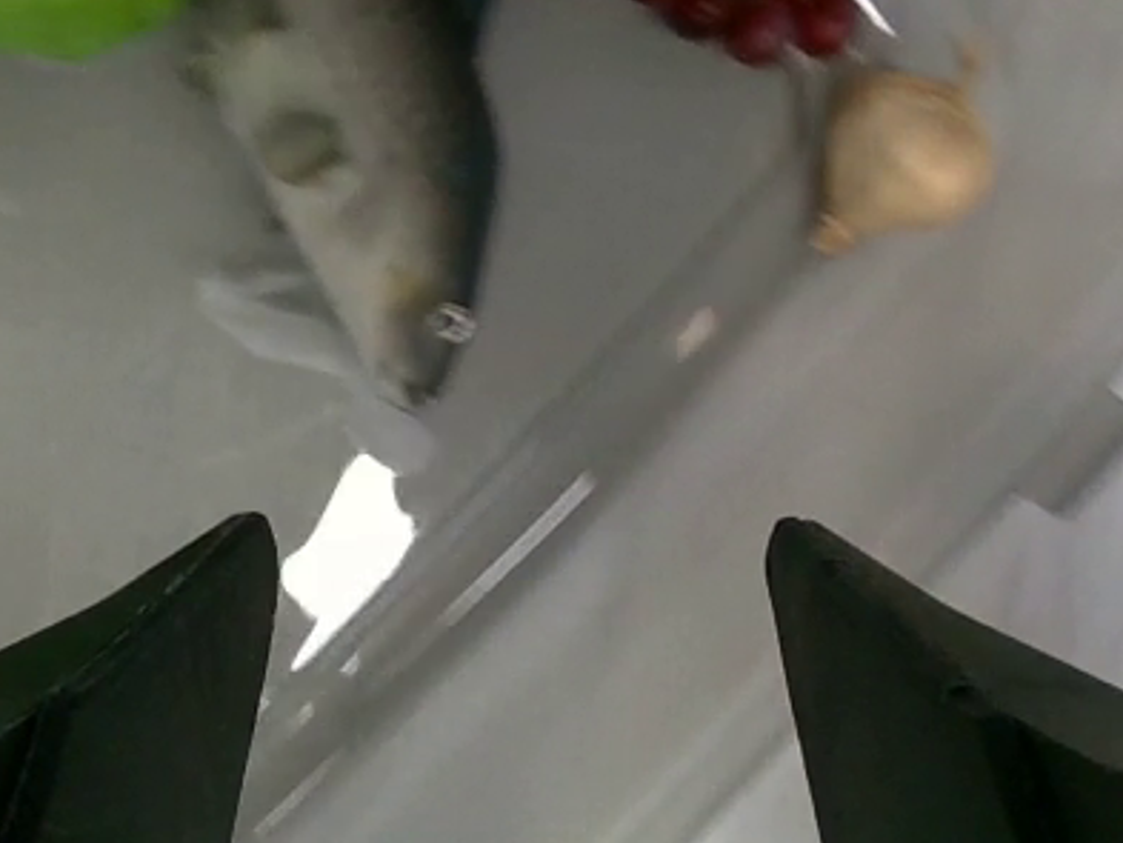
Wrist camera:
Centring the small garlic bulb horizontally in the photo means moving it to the left.
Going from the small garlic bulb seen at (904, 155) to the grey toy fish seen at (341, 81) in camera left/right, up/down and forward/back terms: 141 millimeters to the left, 5 millimeters up and 51 millimeters back.
